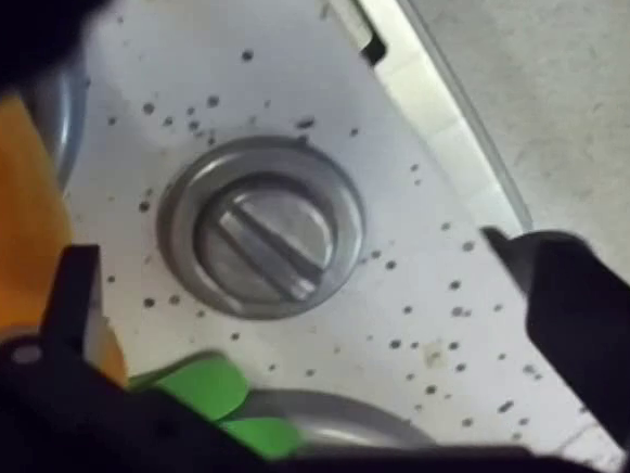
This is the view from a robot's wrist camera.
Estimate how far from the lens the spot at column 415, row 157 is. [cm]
The spot at column 415, row 157 sits about 21.5 cm away.
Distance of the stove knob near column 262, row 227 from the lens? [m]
Roughly 0.209 m from the viewpoint.
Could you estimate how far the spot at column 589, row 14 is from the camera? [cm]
Looks like 83.3 cm.
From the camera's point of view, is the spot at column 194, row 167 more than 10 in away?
nope
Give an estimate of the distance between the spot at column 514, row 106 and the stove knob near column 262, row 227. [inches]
Somewhere around 27.7 in.
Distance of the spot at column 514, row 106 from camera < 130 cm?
yep
